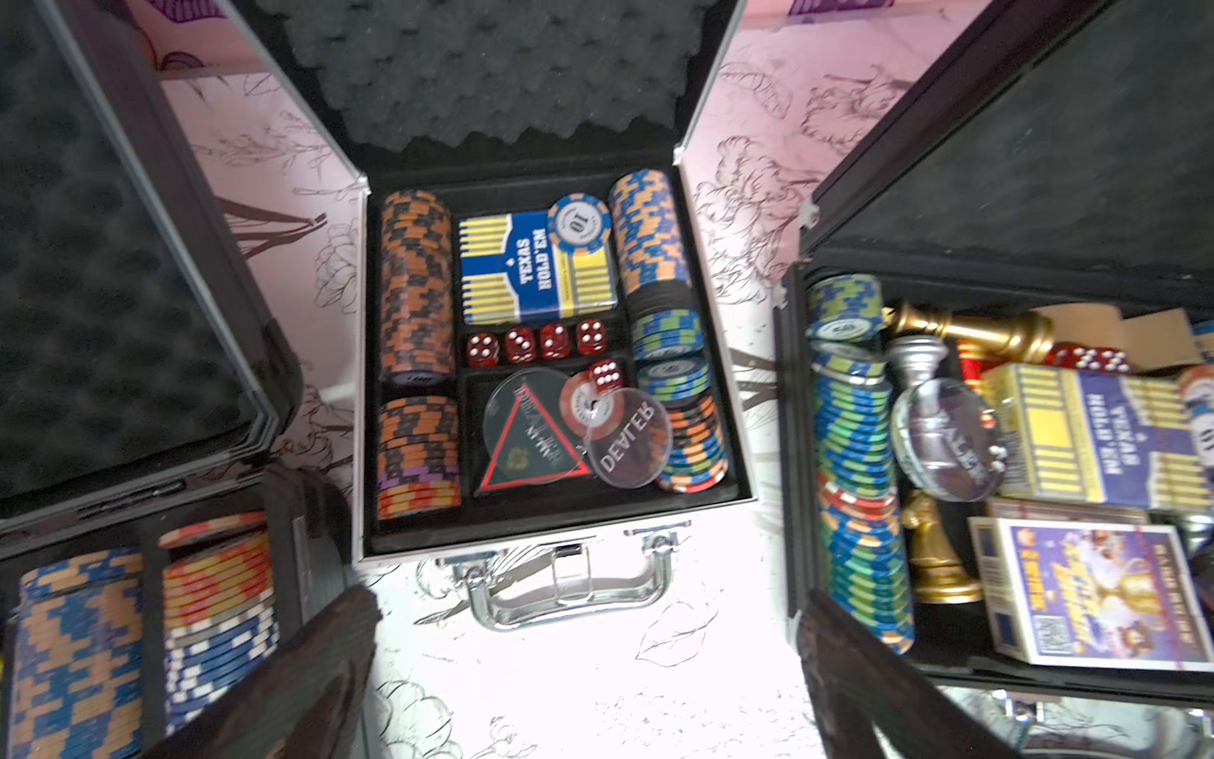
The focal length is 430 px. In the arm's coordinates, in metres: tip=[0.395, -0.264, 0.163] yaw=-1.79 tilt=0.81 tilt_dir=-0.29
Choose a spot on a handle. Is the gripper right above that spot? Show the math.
Handle: at (564, 592)
Spot straight below the gripper: (568, 564)
Offset right in the image ~ -0.002 m
Offset up in the image ~ -0.013 m
Image right, in the arm's axes = (cos(yaw), sin(yaw)) = (cos(-1.79), sin(-1.79)) = (-0.217, -0.976)
Image up, in the arm's axes = (-sin(yaw), cos(yaw)) = (0.976, -0.217)
Move = offset right * image right + offset up * image up = -0.002 * (-0.217, -0.976) + (-0.013) * (0.976, -0.217) = (-0.012, 0.005) m
Target = tip + move = (0.395, -0.264) + (-0.012, 0.005) = (0.383, -0.259) m
Length of the move = sqrt((-0.012)**2 + 0.005**2) = 0.013 m
Lined up (within 0.02 m)? 0.013 < 0.02, so yes
